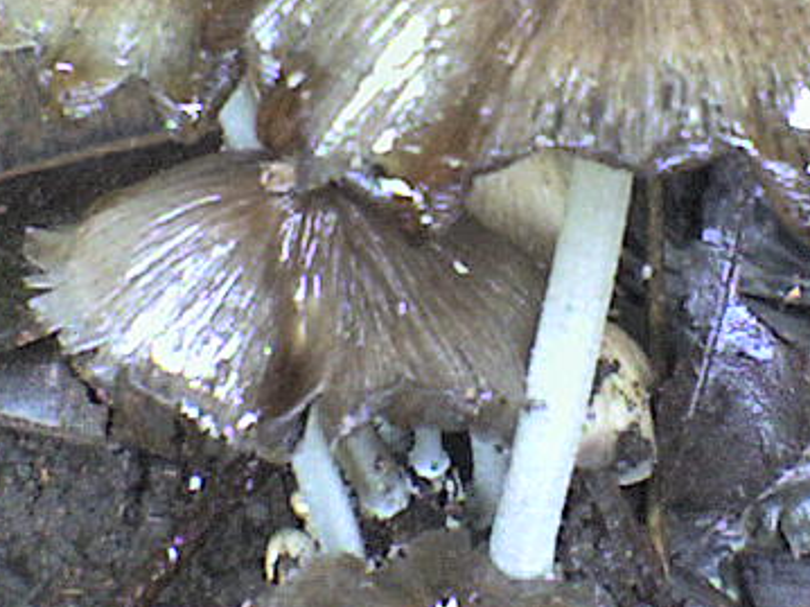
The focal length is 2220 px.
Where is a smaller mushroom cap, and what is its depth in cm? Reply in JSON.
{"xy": [289, 303], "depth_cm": 23.0}
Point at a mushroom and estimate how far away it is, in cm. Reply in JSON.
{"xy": [628, 44], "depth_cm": 19.8}
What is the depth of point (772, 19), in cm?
20.0
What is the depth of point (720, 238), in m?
0.288
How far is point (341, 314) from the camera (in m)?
0.231
